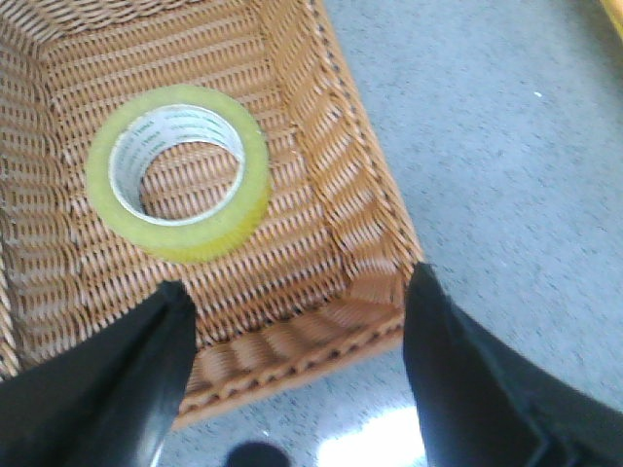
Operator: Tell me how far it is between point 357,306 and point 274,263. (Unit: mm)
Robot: 67 mm
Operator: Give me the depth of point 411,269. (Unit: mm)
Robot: 275 mm
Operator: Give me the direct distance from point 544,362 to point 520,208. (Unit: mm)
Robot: 110 mm
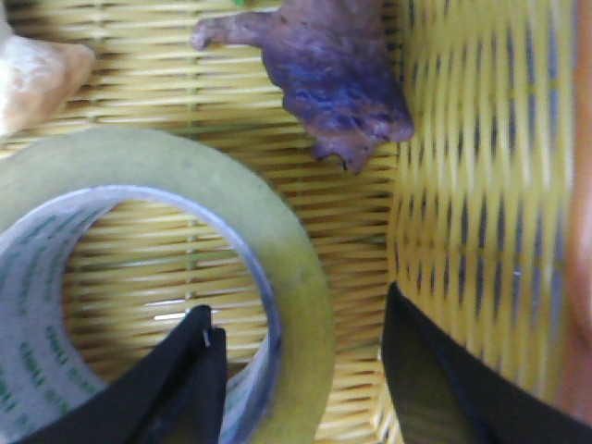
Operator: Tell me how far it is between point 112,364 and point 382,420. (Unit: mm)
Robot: 102 mm
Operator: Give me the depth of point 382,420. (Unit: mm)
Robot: 172 mm
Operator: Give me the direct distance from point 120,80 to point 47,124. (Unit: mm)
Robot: 29 mm
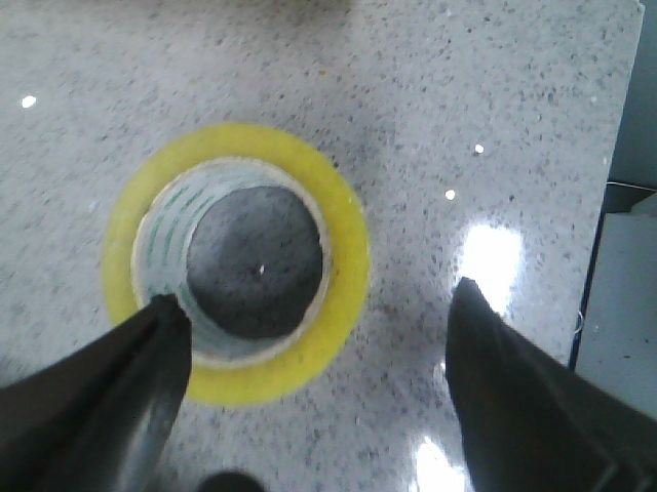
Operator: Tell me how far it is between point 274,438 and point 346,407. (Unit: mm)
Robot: 37 mm
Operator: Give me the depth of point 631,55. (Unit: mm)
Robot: 234 mm
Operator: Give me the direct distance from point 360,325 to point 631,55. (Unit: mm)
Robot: 177 mm
